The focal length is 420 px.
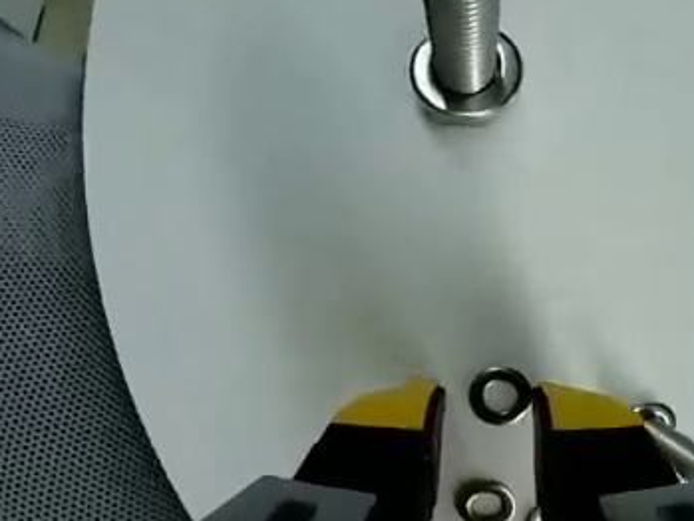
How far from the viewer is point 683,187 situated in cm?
11.2

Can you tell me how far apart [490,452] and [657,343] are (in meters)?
0.068

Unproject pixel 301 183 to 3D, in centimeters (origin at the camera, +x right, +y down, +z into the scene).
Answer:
(-1.7, -2.8, 15.4)

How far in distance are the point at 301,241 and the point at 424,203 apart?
46 millimetres

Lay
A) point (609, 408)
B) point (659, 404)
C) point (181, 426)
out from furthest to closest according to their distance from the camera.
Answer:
point (181, 426), point (659, 404), point (609, 408)

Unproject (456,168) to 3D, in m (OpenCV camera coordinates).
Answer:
(0.037, -0.032, 0.137)

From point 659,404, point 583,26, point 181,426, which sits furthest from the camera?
point 181,426

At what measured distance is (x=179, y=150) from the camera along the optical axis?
17.4 centimetres

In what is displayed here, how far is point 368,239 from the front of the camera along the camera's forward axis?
0.144m

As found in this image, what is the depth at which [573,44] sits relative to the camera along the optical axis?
0.422 feet

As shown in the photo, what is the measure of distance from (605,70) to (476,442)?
0.475 feet

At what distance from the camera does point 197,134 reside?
0.172m

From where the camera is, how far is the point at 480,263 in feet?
0.433

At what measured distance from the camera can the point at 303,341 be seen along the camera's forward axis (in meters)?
0.147

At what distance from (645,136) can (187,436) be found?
21.7cm

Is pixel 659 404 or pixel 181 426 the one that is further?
pixel 181 426

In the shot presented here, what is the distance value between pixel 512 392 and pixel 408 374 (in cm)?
3.4

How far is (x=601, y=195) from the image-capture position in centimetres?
12.1

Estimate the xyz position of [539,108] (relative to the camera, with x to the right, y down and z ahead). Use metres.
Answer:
(0.067, -0.054, 0.131)

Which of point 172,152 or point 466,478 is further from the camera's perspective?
point 172,152

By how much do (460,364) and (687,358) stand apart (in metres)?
0.080

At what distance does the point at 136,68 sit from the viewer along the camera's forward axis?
194 millimetres
